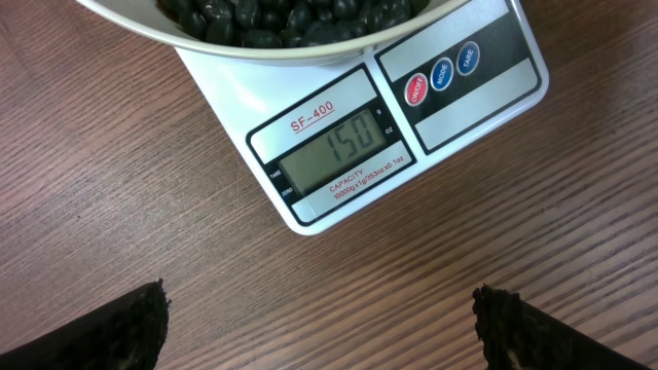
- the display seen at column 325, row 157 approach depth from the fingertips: 3.3 inches
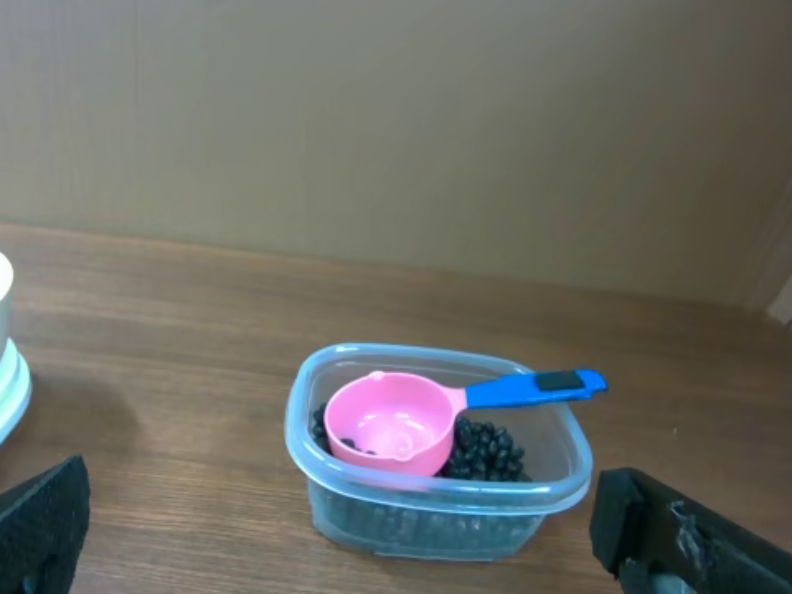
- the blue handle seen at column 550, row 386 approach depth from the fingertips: 7.2 inches
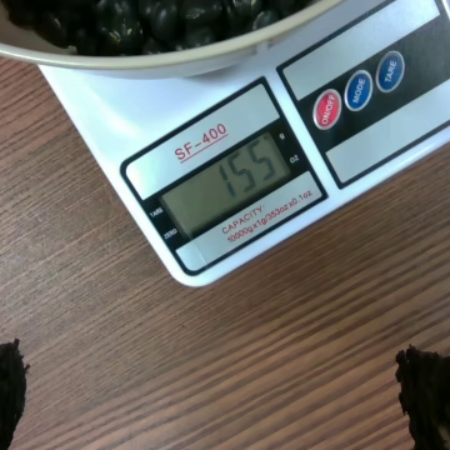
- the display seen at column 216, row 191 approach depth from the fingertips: 3.3 inches
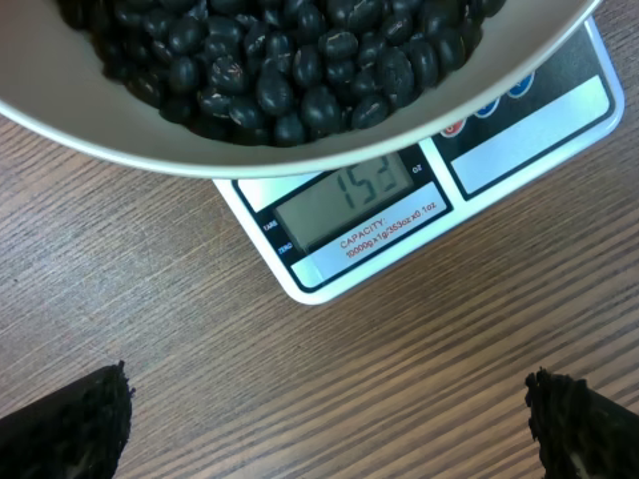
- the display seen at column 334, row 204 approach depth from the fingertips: 3.3 inches
